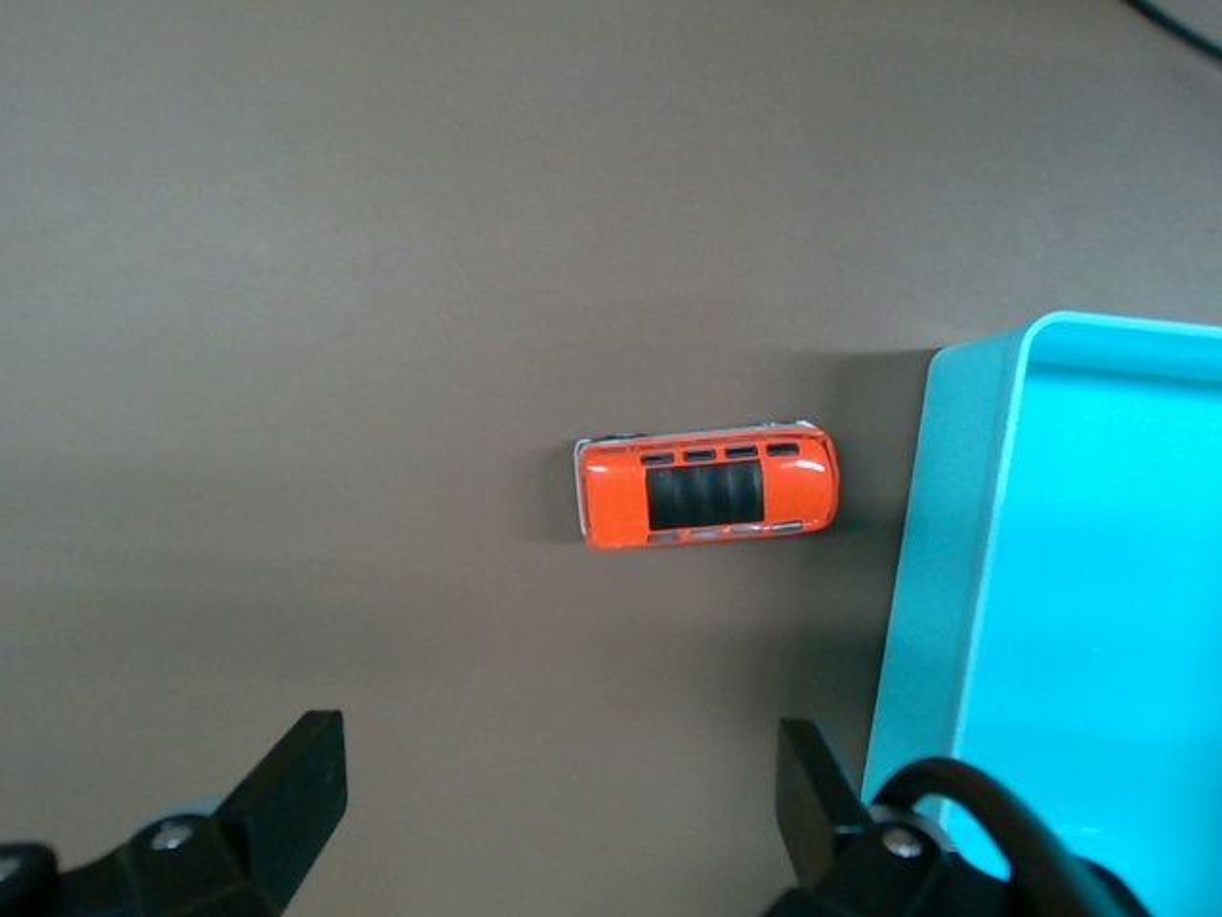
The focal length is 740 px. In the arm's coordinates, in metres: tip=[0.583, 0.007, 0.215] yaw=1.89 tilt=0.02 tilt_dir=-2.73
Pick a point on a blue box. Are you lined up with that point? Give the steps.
Blue box: pixel (1054, 658)
Where the gripper would land: (591, 538)
Offset right in the picture ~ 0.240 m
Offset up in the picture ~ -0.068 m
Picture right, in the arm's axes = (cos(yaw), sin(yaw)) = (cos(1.89), sin(1.89)) = (-0.314, 0.949)
Picture up, in the arm's axes = (-sin(yaw), cos(yaw)) = (-0.949, -0.314)
Move = offset right * picture right + offset up * picture up = 0.240 * (-0.314, 0.949) + (-0.068) * (-0.949, -0.314) = (-0.011, 0.249) m
Target = tip + move = (0.583, 0.007) + (-0.011, 0.249) = (0.572, 0.256) m
Length of the move = sqrt((-0.011)**2 + 0.249**2) = 0.249 m
Lined up (within 0.02 m)? 0.249 >= 0.02, so no
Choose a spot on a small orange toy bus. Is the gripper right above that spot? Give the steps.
Small orange toy bus: pixel (766, 478)
Where the gripper would land: (591, 538)
Offset right in the picture ~ 0.078 m
Offset up in the picture ~ 0.035 m
Picture right, in the arm's axes = (cos(yaw), sin(yaw)) = (cos(1.89), sin(1.89)) = (-0.314, 0.949)
Picture up, in the arm's axes = (-sin(yaw), cos(yaw)) = (-0.949, -0.314)
Move = offset right * picture right + offset up * picture up = 0.078 * (-0.314, 0.949) + 0.035 * (-0.949, -0.314) = (-0.058, 0.063) m
Target = tip + move = (0.583, 0.007) + (-0.058, 0.063) = (0.525, 0.070) m
Length of the move = sqrt((-0.058)**2 + 0.063**2) = 0.086 m
Lined up (within 0.02 m)? 0.086 >= 0.02, so no
